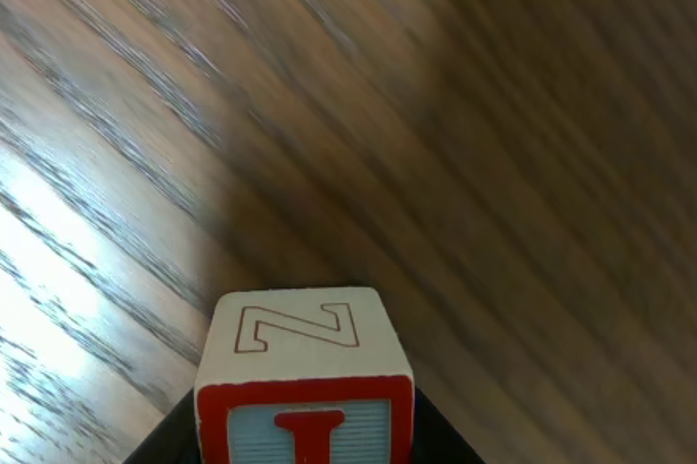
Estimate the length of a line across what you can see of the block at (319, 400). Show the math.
Physical size ≈ 3.0 cm
Edges: (196, 400), (412, 400)
Size in the image = 412 - 196 = 216 px
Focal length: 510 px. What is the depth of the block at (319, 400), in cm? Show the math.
Depth = focal length × physical size / size in the image = 510 × 3.0 / 216 = 7.1 cm
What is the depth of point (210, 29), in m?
0.085
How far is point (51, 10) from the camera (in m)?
0.081
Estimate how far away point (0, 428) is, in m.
0.101
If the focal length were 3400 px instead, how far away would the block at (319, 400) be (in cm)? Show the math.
Depth = focal length × physical size / size in the image = 3400 × 3.0 / 216 = 47.2 cm
